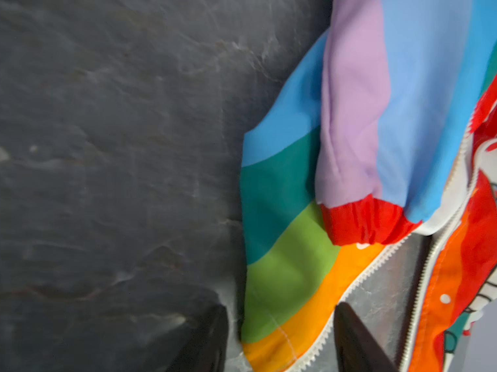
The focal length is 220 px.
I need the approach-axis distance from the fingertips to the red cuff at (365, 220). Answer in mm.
roughly 21 mm
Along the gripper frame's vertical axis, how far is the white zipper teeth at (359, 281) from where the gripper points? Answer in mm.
33 mm down
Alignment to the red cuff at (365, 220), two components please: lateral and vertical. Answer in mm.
41 mm to the right, 33 mm up
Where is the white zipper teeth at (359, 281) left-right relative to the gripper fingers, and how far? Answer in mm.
59 mm to the right
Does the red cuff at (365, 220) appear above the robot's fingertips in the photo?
yes
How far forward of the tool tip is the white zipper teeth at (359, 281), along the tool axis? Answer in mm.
roughly 50 mm
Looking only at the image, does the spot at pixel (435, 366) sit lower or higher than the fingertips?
lower
